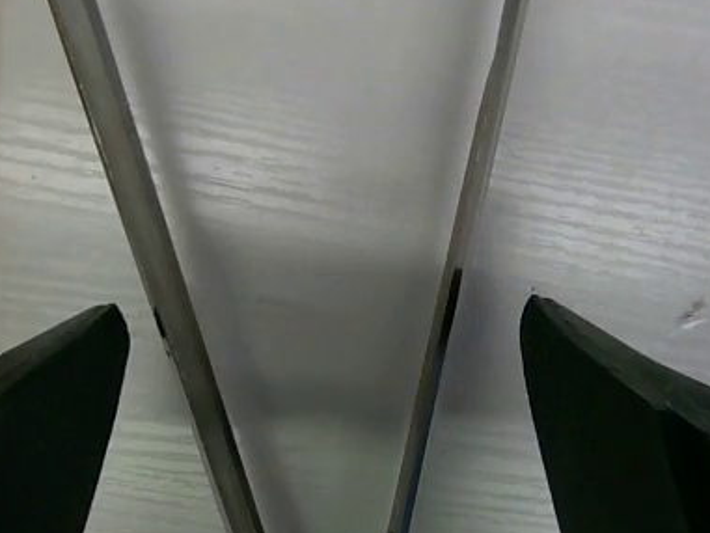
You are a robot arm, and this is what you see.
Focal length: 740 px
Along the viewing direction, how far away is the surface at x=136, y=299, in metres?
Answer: Somewhere near 0.171 m.
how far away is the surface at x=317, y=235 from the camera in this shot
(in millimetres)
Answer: The surface at x=317, y=235 sits about 168 mm away.
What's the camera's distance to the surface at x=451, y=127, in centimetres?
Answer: Its depth is about 16.4 cm.
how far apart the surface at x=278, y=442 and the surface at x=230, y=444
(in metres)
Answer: Best guess: 0.011 m.
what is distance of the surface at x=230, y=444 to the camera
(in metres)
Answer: Depth: 0.175 m.
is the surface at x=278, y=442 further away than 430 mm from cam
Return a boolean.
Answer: False
